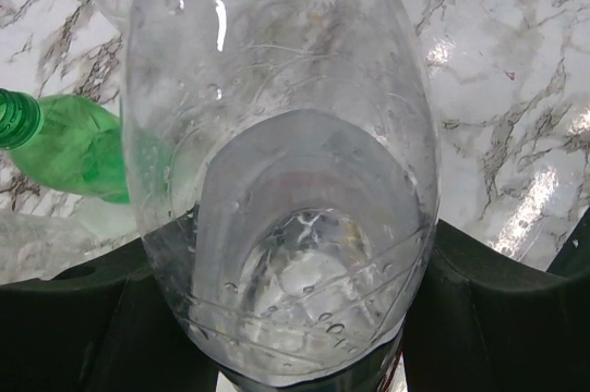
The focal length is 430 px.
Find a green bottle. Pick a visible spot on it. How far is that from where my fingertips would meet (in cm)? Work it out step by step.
Where the fingertips would meet: pixel (313, 193), depth: about 14.9 cm
Green bottle: pixel (61, 139), depth: about 24.0 cm
Forward = object depth - fingertip depth = 24.0 - 14.9 = 9.1 cm
Right of the fingertips: about -14.7 cm
Down from the fingertips: about -1.8 cm
Straight-line distance = sqrt(forward^2 + right^2 + down^2) = sqrt(9.1^2 + (-14.7)^2 + (-1.8)^2) = 17.4 cm
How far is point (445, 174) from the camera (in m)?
0.346
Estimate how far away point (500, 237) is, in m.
0.330
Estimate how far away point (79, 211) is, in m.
0.358
